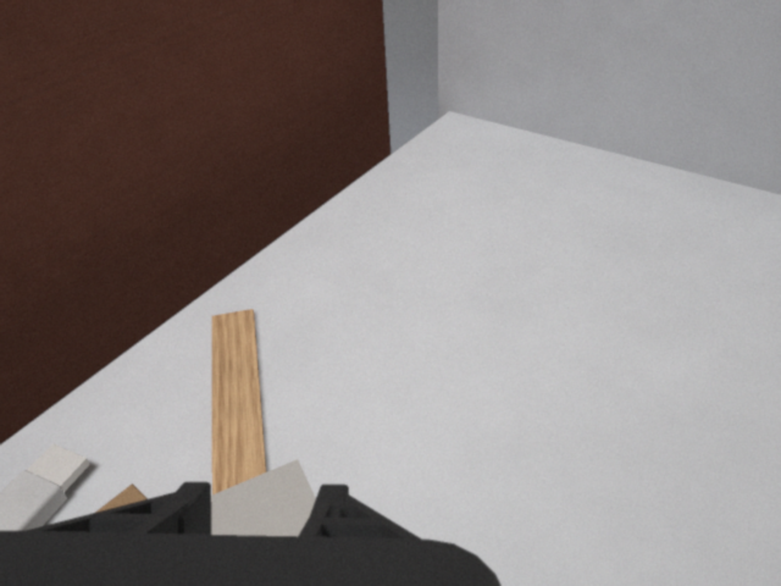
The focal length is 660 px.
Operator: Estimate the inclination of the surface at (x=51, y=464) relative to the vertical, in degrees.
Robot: approximately 90 degrees
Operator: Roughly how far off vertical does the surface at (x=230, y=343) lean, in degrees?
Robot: approximately 90 degrees
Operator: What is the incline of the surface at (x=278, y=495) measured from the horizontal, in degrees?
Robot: approximately 0 degrees
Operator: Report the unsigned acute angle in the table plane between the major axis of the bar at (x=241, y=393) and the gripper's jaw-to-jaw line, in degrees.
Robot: approximately 77 degrees
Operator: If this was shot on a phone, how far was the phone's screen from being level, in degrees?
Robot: approximately 50 degrees
